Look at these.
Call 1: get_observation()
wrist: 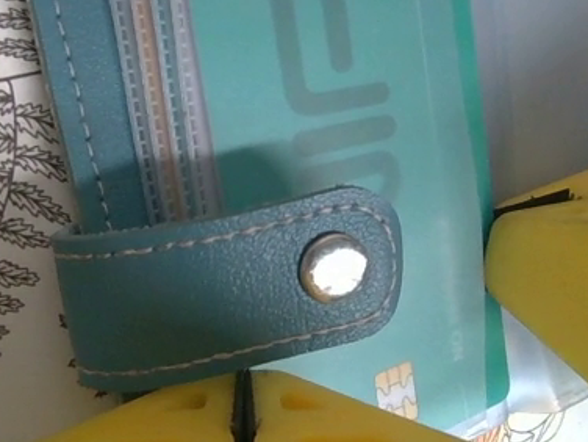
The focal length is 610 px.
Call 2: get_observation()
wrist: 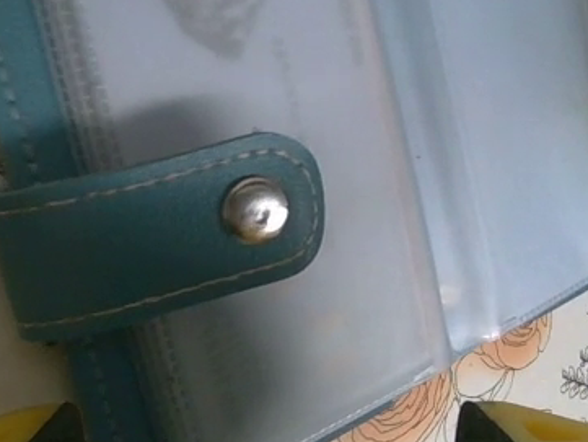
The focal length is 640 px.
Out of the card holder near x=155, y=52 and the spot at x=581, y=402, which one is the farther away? The spot at x=581, y=402
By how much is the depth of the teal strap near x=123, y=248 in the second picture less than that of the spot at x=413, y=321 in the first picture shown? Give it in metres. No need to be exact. 0.03 m
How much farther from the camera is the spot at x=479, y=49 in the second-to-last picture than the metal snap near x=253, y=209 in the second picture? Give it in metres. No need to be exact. 0.04 m
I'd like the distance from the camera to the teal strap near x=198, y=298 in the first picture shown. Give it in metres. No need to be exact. Approximately 0.08 m
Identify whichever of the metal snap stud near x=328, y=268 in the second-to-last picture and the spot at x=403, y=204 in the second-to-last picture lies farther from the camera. The spot at x=403, y=204 in the second-to-last picture
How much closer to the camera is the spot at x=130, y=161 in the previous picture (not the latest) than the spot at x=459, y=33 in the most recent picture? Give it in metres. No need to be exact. 0.05 m
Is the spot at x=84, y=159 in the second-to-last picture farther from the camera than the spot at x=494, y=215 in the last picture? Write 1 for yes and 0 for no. 0
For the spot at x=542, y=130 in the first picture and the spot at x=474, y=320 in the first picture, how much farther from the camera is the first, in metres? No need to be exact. Approximately 0.02 m
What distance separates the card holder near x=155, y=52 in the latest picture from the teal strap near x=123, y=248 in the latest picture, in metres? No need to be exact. Approximately 0.03 m
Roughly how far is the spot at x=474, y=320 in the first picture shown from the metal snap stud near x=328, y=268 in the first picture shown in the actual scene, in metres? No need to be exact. Approximately 0.05 m
